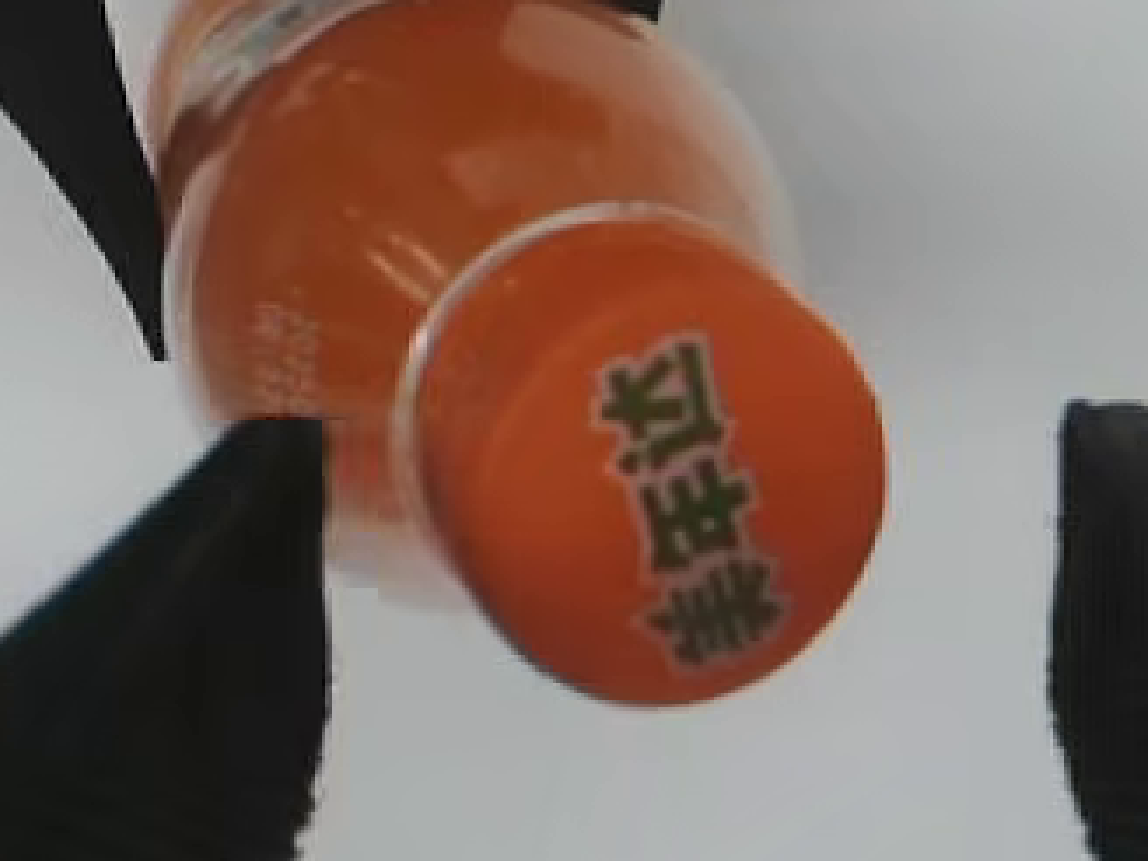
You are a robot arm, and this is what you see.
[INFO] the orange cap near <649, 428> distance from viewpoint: 10.6 cm.
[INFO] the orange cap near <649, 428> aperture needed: 2.8 cm.
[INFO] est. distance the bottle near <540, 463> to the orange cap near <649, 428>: 0.7 cm.
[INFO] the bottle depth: 10.5 cm.
